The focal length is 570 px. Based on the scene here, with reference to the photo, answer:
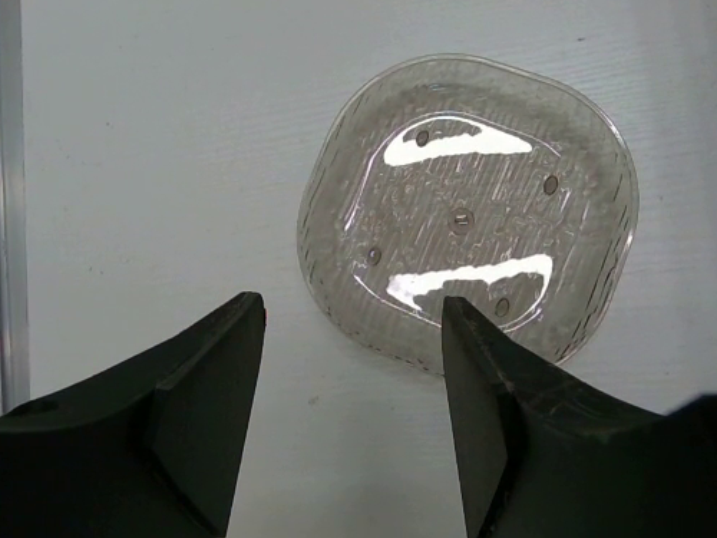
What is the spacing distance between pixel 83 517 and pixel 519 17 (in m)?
0.281

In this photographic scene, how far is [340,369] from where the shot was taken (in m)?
0.276

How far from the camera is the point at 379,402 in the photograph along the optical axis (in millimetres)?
272

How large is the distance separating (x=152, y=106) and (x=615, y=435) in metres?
0.309

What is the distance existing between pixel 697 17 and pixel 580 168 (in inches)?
3.64

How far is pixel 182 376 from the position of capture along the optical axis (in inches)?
3.60

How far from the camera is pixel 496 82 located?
0.263m

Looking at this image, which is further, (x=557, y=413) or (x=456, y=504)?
(x=456, y=504)

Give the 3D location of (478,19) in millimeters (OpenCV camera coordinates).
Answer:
(60, -125, 276)

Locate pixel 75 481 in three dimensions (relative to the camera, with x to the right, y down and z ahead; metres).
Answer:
(-0.029, 0.022, 0.059)

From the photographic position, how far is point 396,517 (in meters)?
0.268

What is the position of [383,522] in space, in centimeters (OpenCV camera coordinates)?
(1.2, 11.9, 26.9)

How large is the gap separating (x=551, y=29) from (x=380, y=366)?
185 millimetres

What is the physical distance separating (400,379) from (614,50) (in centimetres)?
18.9

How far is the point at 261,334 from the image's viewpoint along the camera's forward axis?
15.2cm

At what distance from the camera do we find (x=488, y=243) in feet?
0.873

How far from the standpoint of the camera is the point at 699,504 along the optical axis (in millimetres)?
37

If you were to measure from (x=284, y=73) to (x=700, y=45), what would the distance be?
20.4 cm

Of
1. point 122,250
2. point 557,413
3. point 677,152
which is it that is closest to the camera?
point 557,413

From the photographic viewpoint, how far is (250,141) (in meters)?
0.292

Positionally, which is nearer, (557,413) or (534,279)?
(557,413)

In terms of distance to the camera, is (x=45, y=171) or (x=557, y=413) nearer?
(x=557, y=413)

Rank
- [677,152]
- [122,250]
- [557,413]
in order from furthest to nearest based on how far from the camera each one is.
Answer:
[122,250] > [677,152] > [557,413]
